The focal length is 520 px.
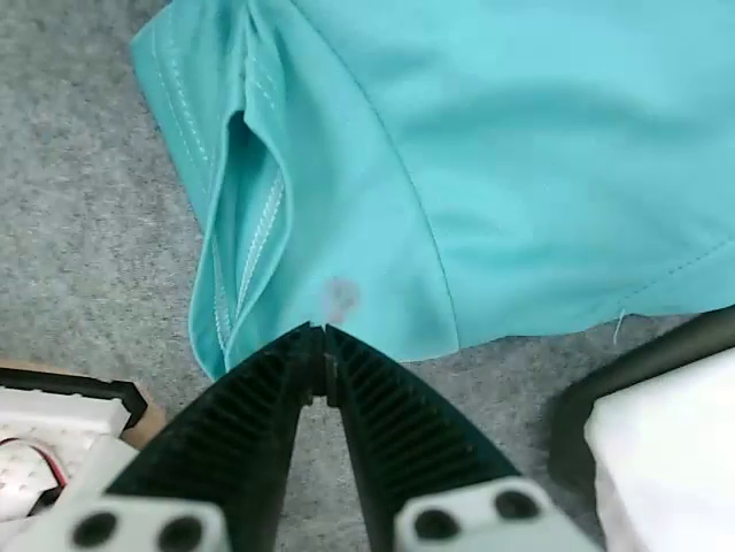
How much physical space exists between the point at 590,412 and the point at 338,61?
163 mm

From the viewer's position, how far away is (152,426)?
0.731ft

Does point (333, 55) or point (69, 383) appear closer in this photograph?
point (333, 55)

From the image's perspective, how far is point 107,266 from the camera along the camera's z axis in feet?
0.632

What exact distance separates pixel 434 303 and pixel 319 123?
7.7 centimetres

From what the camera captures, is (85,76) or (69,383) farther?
(69,383)

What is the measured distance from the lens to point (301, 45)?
164mm

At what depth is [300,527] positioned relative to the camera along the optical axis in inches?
9.79

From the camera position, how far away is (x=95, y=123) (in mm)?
173

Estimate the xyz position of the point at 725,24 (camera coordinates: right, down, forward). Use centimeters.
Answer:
(11.9, -8.0, 16.9)

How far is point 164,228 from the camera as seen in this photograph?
188 millimetres

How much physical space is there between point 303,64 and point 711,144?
14.5 cm

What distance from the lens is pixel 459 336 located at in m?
0.200

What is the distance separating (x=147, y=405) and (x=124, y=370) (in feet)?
0.060

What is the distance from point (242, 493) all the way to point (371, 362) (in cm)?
4.2

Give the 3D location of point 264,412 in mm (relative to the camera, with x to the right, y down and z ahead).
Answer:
(-18, 27, 100)

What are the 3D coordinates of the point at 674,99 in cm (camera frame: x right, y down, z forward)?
(10.7, -5.7, 17.8)

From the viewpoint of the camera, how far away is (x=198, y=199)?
180 mm

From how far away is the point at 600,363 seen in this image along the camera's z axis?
219 millimetres

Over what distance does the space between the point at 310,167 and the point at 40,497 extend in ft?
0.567
